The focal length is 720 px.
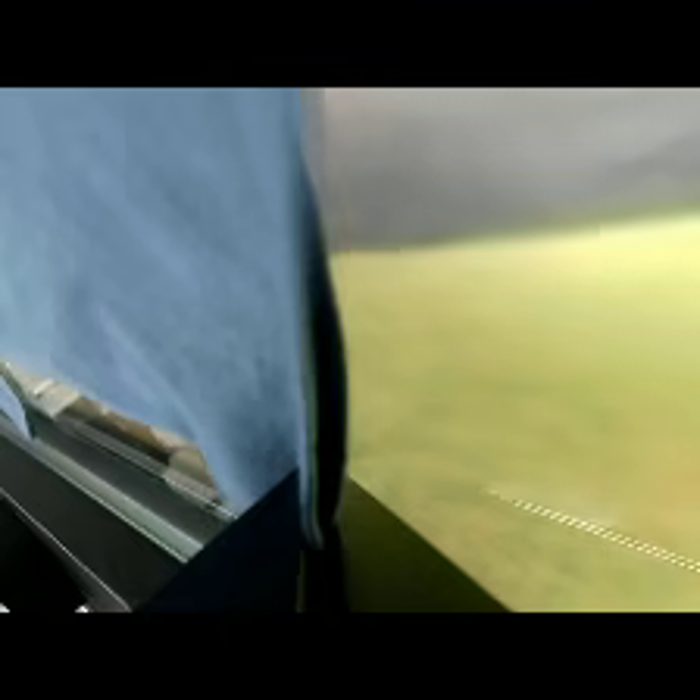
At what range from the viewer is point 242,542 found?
0.12 metres

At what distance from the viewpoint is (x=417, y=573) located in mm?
110

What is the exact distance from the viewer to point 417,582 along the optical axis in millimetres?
107

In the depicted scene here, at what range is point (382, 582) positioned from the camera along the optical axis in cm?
10.7

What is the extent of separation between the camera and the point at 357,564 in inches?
4.50

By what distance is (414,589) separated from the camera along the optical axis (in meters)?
0.10
